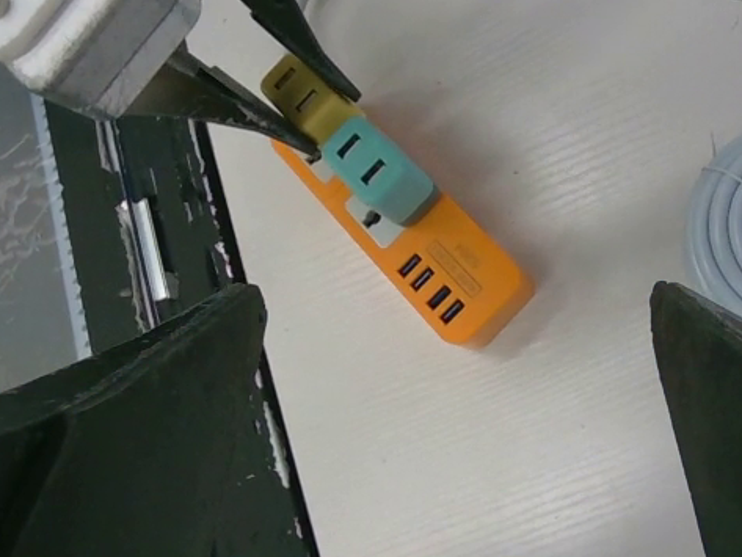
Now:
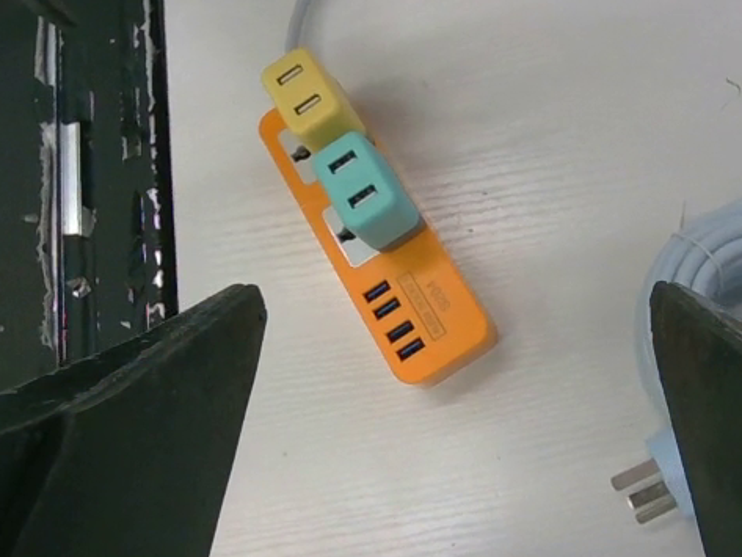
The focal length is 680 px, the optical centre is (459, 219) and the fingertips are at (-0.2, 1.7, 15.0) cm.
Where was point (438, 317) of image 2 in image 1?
[471, 276]
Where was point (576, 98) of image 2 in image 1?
[578, 47]
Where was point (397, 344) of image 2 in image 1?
[439, 309]
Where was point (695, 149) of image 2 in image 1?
[715, 74]
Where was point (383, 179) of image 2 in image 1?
[390, 153]
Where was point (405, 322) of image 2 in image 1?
[442, 287]
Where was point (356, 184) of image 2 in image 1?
[365, 162]
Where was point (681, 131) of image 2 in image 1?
[695, 59]
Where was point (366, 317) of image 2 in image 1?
[404, 291]
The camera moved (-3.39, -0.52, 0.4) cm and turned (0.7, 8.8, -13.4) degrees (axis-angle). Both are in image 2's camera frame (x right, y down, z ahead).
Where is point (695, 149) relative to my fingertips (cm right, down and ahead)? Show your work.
Match in image 1: (715, 74)
Lens distortion: small
Without the rotation = (715, 74) rotated by (-0.7, -8.8, 13.4) degrees = (626, 138)
Disparity in x = 626 − 695 = -69 px
Pixels from centre = 626 − 459 = 167 px
Depth = (focal length × move right − pixels from centre × move ahead) / disparity = (680 × (-3.39) − 167 × 0.4) / (-69) = (-2305.2 − 66.8) / (-69) = -2372 / (-69) = 34.4 cm
Right of the camera = (x − centre x) × depth / focal length = (695 − 459) × 34.4 / 680 = 11.9 cm
Down from the camera = (y − centre y) × depth / focal length = (149 − 219) × 34.4 / 680 = -3.5 cm
Offset = (right, down, depth) − fingertips = (11.9, -3.5, 34.4) − (-0.2, 1.7, 15.0) = (12.1, -5.2, 19.4) cm
Between the fingers? no
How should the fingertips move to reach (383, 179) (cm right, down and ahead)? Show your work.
Match in image 1: (390, 153)
Lens distortion: small
Without the rotation = (390, 153) rotated by (-0.7, -8.8, 13.4) degrees = (300, 133)
Disparity in x = 300 − 383 = -83 px
Pixels from centre = 300 − 459 = -159 px
Depth = (focal length × move right − pixels from centre × move ahead) / disparity = (680 × (-3.39) − (-159) × 0.4) / (-83) = (-2305.2 − (-63.6)) / (-83) = -2241.6 / (-83) = 27.0 cm
Right of the camera = (x − centre x) × depth / focal length = (383 − 459) × 27.0 / 680 = -3.0 cm
Down from the camera = (y − centre y) × depth / focal length = (179 − 219) × 27.0 / 680 = -1.6 cm
Offset = (right, down, depth) − fingertips = (-3.0, -1.6, 27.0) − (-0.2, 1.7, 15.0) = (-2.8, -3.3, 12.0) cm
Between the fingers? no
